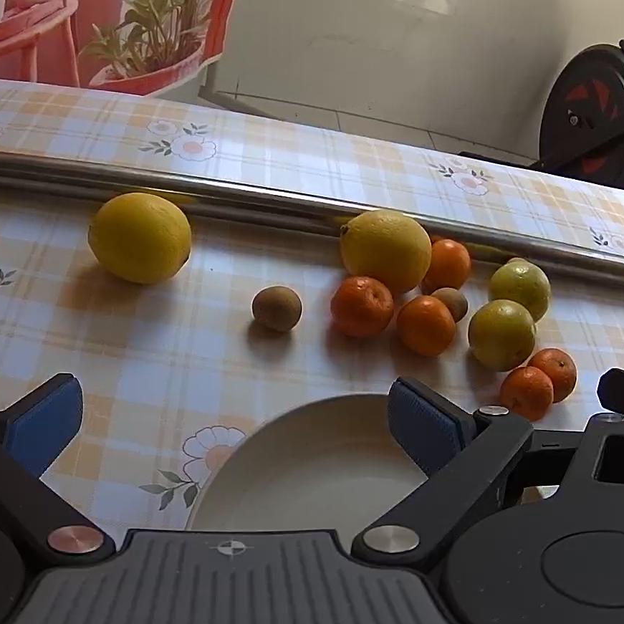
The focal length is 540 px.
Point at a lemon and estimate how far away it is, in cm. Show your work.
Location: (141, 238)
Opposite edges: (93, 218), (187, 256)
Apparent span = sqrt((187 - 93)^2 + (256 - 218)^2) = 101 px
True span: about 6.0 cm
Depth = focal length * true span / apparent span = 540 * 6.0 / 101 = 32.1 cm
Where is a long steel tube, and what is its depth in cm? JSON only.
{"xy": [213, 199], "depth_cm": 36.9}
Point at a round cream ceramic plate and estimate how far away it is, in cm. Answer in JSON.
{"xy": [320, 467], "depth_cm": 25.6}
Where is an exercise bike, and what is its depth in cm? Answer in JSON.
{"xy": [615, 105], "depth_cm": 100.1}
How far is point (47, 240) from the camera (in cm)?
34.5
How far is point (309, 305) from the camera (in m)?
0.341
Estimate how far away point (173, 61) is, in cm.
106.7
